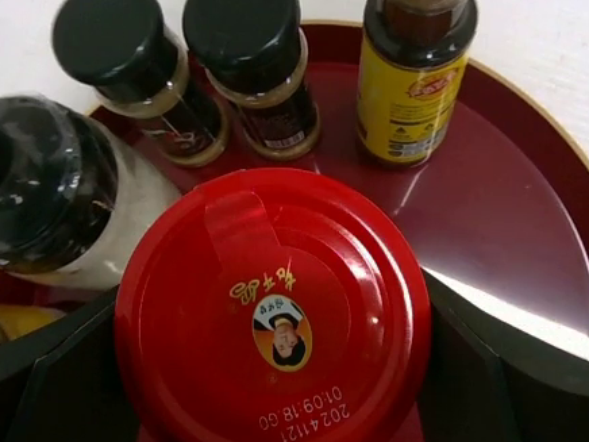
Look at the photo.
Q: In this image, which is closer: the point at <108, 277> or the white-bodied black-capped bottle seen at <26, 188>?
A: the white-bodied black-capped bottle seen at <26, 188>
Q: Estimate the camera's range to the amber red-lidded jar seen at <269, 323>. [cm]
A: 10.8 cm
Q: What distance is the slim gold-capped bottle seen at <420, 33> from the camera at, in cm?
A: 15.6 cm
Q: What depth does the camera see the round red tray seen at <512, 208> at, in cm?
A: 25.5 cm
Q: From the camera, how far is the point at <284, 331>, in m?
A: 0.108 m
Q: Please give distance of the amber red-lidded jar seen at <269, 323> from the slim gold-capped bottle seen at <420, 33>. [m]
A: 0.100 m
